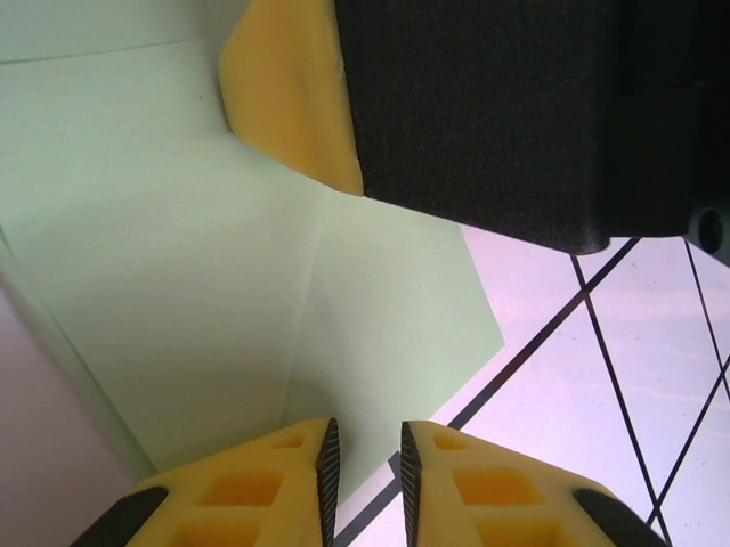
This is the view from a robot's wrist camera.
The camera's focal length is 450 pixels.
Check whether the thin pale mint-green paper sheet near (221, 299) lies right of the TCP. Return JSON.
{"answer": false}
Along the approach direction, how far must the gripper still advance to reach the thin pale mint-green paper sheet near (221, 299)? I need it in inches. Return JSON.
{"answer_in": 0.3}
